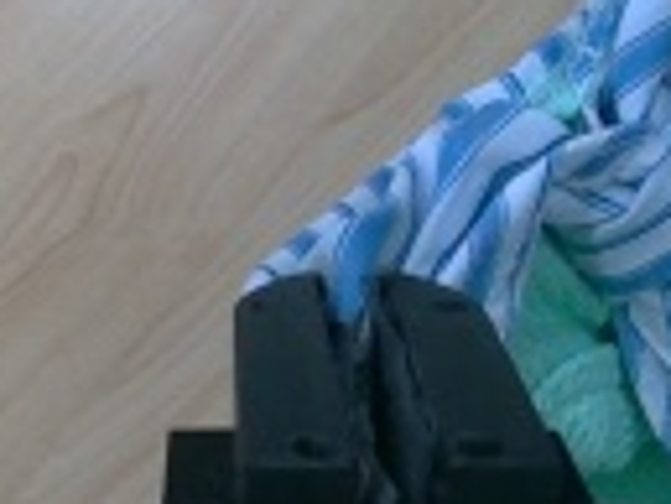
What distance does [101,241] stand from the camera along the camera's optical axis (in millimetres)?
262

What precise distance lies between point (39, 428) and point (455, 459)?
0.182m

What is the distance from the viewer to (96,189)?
0.269 m

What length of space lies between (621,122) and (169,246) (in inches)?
6.32

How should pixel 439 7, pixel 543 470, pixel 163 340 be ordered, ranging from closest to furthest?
pixel 543 470, pixel 163 340, pixel 439 7

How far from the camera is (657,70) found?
11.4cm

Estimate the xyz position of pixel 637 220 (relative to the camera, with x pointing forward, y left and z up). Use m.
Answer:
(0.112, -0.029, 0.003)

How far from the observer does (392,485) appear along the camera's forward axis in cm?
9.1

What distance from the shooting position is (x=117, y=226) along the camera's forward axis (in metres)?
0.264

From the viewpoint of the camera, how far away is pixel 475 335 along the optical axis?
95 mm

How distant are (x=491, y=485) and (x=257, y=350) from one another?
27mm

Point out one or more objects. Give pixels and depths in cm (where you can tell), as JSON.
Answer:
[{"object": "knot", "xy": [626, 163], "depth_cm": 11.1}, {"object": "band", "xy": [434, 241]}]

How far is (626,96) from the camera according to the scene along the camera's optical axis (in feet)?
0.370

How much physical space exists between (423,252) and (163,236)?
14.9 cm

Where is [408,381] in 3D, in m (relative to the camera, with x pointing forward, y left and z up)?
(0.088, -0.005, -0.010)

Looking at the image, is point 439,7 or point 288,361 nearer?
point 288,361

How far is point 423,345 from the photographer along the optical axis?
0.092 metres

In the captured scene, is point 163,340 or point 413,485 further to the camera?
point 163,340
